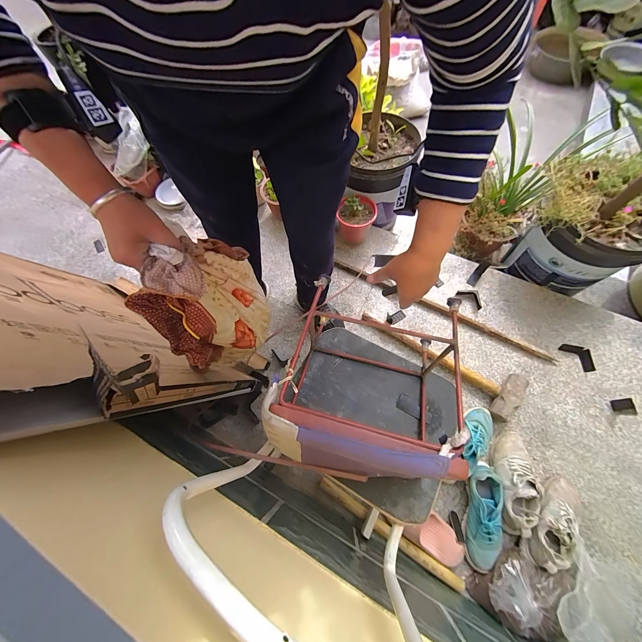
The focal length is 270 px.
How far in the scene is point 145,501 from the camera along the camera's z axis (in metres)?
0.41

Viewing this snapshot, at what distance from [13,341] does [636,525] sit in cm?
151.4

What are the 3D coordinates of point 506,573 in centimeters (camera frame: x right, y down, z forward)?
(46.8, 63.7, 68.5)

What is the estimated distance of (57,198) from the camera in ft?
4.88

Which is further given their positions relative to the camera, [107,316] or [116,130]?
[107,316]

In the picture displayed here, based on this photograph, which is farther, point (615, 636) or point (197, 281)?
point (615, 636)

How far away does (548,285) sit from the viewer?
108.4cm

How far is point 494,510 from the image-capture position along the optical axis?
0.75 metres

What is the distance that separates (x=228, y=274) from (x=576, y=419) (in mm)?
1170

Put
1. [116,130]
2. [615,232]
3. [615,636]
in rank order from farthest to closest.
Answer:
[615,232], [615,636], [116,130]

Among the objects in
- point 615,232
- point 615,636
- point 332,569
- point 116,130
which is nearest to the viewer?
point 116,130

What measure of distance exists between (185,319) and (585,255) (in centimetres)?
118.5

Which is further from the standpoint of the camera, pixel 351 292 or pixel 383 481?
pixel 351 292

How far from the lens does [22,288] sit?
681 millimetres

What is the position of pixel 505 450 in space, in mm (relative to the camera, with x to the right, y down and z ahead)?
(570, 399, 837)

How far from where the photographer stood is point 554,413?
91.3cm

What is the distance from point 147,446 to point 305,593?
39.1 centimetres

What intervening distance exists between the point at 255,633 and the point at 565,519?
0.93 meters

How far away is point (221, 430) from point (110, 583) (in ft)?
2.41

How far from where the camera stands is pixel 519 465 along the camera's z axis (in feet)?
2.62

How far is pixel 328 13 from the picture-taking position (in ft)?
0.63

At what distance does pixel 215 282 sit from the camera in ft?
1.51

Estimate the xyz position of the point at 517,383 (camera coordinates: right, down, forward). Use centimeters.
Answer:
(65.5, 20.8, 90.3)
